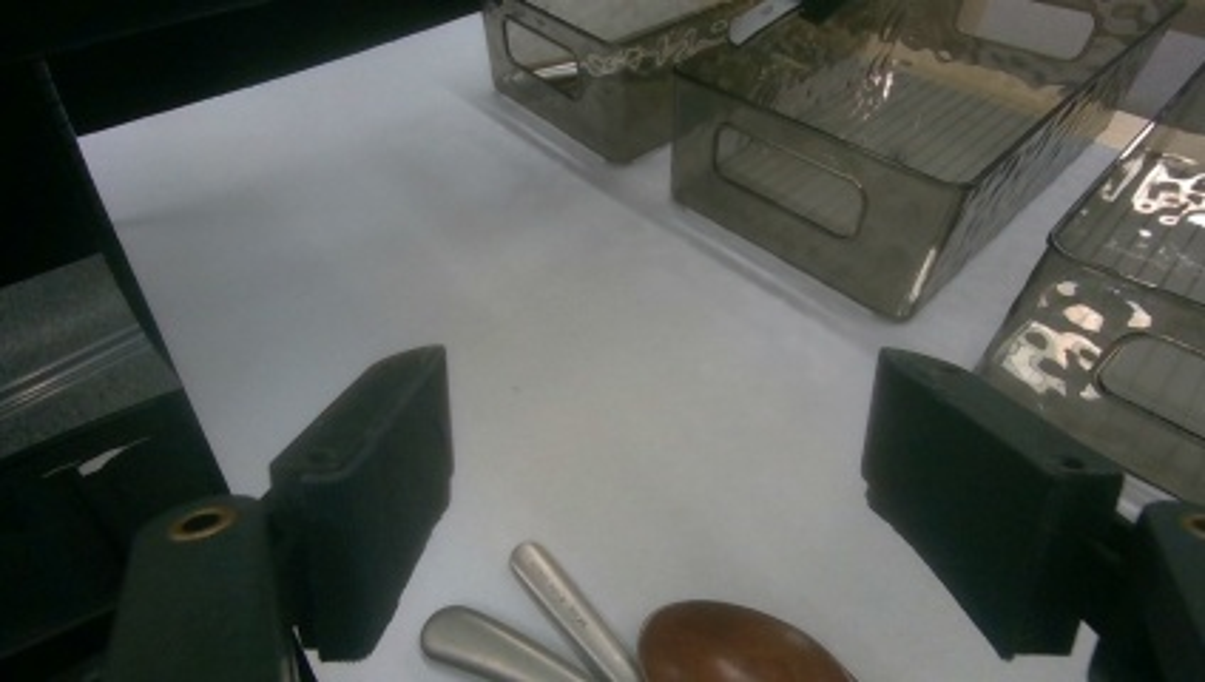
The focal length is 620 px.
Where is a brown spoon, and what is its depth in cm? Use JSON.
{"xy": [709, 640], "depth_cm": 18.4}
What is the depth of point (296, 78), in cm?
49.2
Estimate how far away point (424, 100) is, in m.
0.46
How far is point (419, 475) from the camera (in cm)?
8.4
